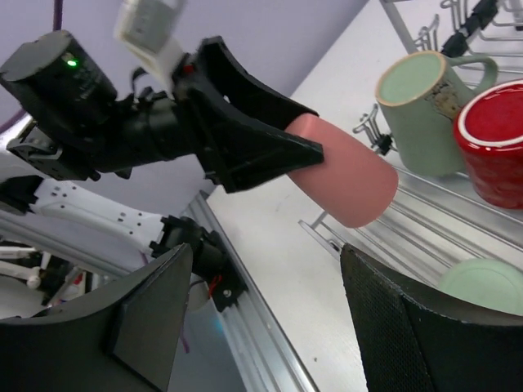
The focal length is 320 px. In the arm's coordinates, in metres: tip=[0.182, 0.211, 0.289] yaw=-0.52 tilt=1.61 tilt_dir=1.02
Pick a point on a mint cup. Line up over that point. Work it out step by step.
Mint cup: pixel (487, 286)
Spot straight below the gripper: (463, 367)
Error right in the picture ~ 0.063 m
Error up in the picture ~ 0.004 m
Picture right, in the arm's axes = (cos(yaw), sin(yaw)) = (cos(-0.52), sin(-0.52)) = (0.868, -0.497)
Picture up, in the arm's axes = (-sin(yaw), cos(yaw)) = (0.497, 0.868)
Move = error right * picture right + error up * picture up = 0.063 * (0.868, -0.497) + 0.004 * (0.497, 0.868) = (0.057, -0.028) m
Goal = tip + move = (0.182, 0.211) + (0.057, -0.028) = (0.239, 0.183) m
Distance to move = sqrt(0.057**2 + (-0.028)**2) = 0.064 m
Already lined up (within 0.02 m)? 0.064 >= 0.02, so no
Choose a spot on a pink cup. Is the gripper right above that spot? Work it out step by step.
Pink cup: pixel (343, 167)
Spot straight below the gripper: (463, 367)
Error right in the picture ~ 0.011 m (as if seen from straight overhead; perspective puts the point's pixel left of the landing spot)
Error up in the picture ~ 0.112 m
Picture right, in the arm's axes = (cos(yaw), sin(yaw)) = (cos(-0.52), sin(-0.52)) = (0.868, -0.497)
Picture up, in the arm's axes = (-sin(yaw), cos(yaw)) = (0.497, 0.868)
Move = error right * picture right + error up * picture up = 0.011 * (0.868, -0.497) + 0.112 * (0.497, 0.868) = (0.065, 0.092) m
Goal = tip + move = (0.182, 0.211) + (0.065, 0.092) = (0.247, 0.303) m
Distance to move = sqrt(0.065**2 + 0.092**2) = 0.113 m
Lined up (within 0.02 m)? 0.113 >= 0.02, so no
